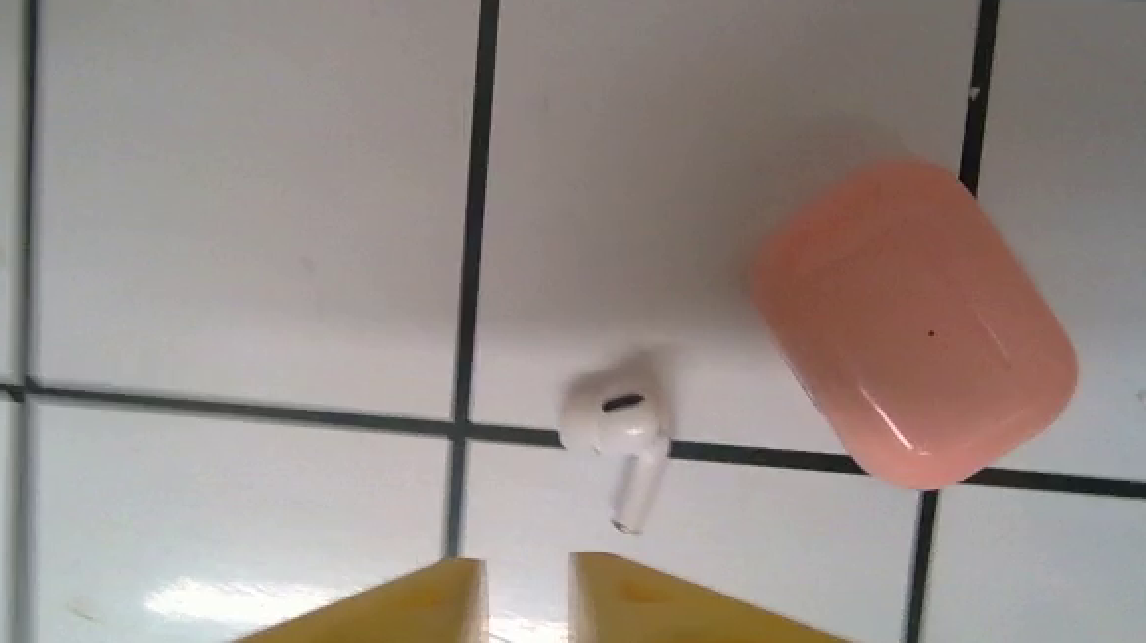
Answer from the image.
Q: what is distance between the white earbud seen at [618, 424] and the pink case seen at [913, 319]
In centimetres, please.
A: Around 5.9 cm.
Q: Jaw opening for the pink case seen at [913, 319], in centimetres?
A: Around 4.5 cm.
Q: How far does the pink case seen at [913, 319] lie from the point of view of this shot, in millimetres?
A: Around 140 mm.
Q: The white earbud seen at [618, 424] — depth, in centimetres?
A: Around 16.1 cm.
